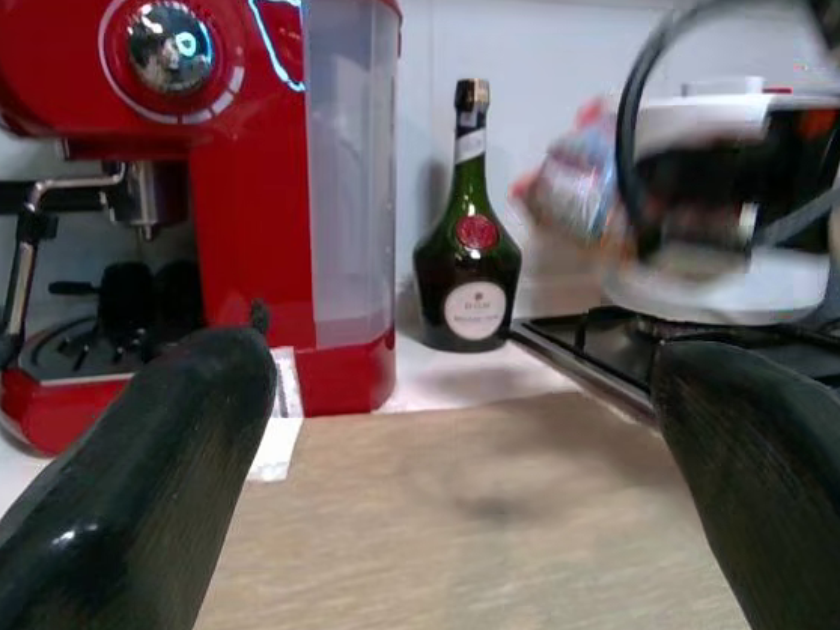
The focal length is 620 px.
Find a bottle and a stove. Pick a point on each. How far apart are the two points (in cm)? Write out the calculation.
Bottle: pixel (465, 260), depth ~ 53.5 cm
Stove: pixel (607, 343), depth ~ 53.1 cm
Offset across the image ~ 14.2 cm
Depth offset = 53.5 - 53.1 = 0.4 cm
Straight-line distance = sqrt(offset across the image**2 + depth offset**2) = sqrt(14.2**2 + 0.4**2) = 14.2 cm
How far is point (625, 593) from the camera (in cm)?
24.2
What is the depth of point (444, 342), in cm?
55.9
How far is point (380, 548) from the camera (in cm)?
27.3
